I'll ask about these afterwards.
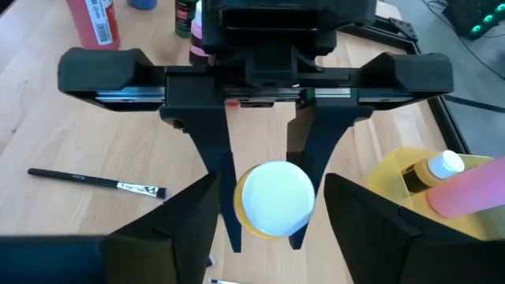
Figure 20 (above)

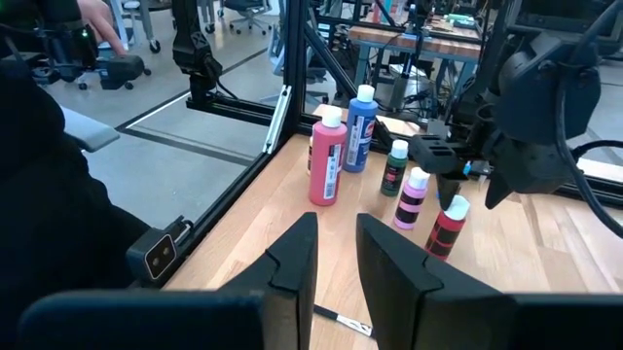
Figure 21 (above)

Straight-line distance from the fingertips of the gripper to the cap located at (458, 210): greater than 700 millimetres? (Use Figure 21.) No
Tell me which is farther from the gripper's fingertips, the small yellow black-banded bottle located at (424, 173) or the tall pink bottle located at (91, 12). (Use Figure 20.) tall pink bottle
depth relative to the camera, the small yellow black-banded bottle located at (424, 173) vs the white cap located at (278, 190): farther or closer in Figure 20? farther
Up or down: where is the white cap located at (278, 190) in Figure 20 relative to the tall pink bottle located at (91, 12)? down
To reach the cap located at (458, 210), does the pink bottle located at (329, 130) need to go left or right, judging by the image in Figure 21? right
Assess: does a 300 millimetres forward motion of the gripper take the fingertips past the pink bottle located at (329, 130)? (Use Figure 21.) No
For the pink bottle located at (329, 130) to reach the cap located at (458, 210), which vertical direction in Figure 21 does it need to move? down
